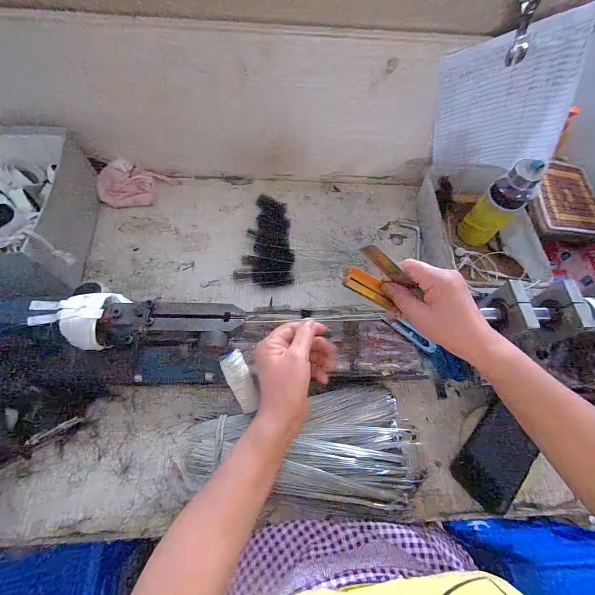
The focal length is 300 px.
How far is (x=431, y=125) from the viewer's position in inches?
20.77

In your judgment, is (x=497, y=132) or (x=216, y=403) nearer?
(x=216, y=403)

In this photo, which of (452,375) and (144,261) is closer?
(452,375)

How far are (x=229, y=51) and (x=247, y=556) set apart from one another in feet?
2.457

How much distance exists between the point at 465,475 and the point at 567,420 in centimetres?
18.7

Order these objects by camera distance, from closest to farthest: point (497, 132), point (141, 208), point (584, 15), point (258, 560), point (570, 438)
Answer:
point (570, 438)
point (258, 560)
point (584, 15)
point (497, 132)
point (141, 208)

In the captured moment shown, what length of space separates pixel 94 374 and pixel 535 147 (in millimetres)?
796

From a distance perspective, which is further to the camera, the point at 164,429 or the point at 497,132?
the point at 497,132

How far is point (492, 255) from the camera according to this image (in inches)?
22.14

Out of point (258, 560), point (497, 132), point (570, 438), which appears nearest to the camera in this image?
point (570, 438)

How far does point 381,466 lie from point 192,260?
17.66 inches

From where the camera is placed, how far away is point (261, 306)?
0.514m

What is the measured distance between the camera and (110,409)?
43.4 centimetres

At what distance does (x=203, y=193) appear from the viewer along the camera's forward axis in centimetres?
61.3

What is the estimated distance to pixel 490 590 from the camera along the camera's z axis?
0.707 feet

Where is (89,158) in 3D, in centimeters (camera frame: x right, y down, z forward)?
(-37.9, -25.4, 56.4)

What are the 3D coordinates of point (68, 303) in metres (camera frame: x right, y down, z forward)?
(-0.243, 0.006, 0.328)

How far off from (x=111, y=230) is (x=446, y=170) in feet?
2.094

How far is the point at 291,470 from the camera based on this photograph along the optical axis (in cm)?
38.8

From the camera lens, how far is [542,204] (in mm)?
989

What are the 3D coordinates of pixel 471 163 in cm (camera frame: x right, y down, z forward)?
(32.6, -25.2, 56.4)

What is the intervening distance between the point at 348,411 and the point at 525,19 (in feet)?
1.884

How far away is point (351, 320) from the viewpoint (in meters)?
0.457
